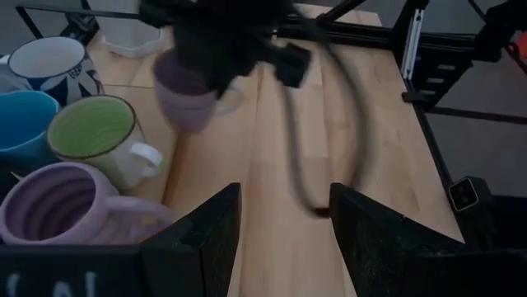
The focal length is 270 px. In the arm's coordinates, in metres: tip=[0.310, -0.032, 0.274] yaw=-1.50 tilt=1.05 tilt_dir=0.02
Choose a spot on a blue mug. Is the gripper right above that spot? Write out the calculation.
Blue mug: at (30, 108)
Going straight down, the gripper lands: below the image
Gap right in the image ≈ -0.282 m
Gap up in the image ≈ 0.185 m
Image right, in the arm's axes = (cos(yaw), sin(yaw)) = (cos(-1.50), sin(-1.50)) = (0.071, -0.997)
Image up, in the arm's axes = (-sin(yaw), cos(yaw)) = (0.997, 0.071)
Move = gap right × image right + gap up × image up = -0.282 × (0.071, -0.997) + 0.185 × (0.997, 0.071) = (0.164, 0.294) m
Target = tip + move = (0.310, -0.032) + (0.164, 0.294) = (0.474, 0.262) m
Length of the move = √(0.164² + 0.294²) = 0.337 m
Lined up (within 0.02 m)? 0.337 ≥ 0.02, so no
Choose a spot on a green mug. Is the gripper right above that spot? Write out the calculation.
Green mug: at (95, 137)
Going straight down, the gripper lands: below the image
Gap right in the image ≈ -0.198 m
Gap up in the image ≈ 0.156 m
Image right, in the arm's axes = (cos(yaw), sin(yaw)) = (cos(-1.50), sin(-1.50)) = (0.071, -0.997)
Image up, in the arm's axes = (-sin(yaw), cos(yaw)) = (0.997, 0.071)
Move = gap right × image right + gap up × image up = -0.198 × (0.071, -0.997) + 0.156 × (0.997, 0.071) = (0.141, 0.208) m
Target = tip + move = (0.310, -0.032) + (0.141, 0.208) = (0.451, 0.176) m
Length of the move = √(0.141² + 0.208²) = 0.251 m
Lined up (within 0.02 m)? 0.251 ≥ 0.02, so no
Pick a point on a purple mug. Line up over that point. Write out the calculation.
Purple mug: at (64, 207)
Going straight down, the gripper lands: below the image
Gap right in the image ≈ -0.205 m
Gap up in the image ≈ 0.075 m
Image right, in the arm's axes = (cos(yaw), sin(yaw)) = (cos(-1.50), sin(-1.50)) = (0.071, -0.997)
Image up, in the arm's axes = (-sin(yaw), cos(yaw)) = (0.997, 0.071)
Move = gap right × image right + gap up × image up = -0.205 × (0.071, -0.997) + 0.075 × (0.997, 0.071) = (0.060, 0.210) m
Target = tip + move = (0.310, -0.032) + (0.060, 0.210) = (0.370, 0.178) m
Length of the move = √(0.060² + 0.210²) = 0.218 m
Lined up before the move (within 0.02 m)? 0.218 ≥ 0.02, so no
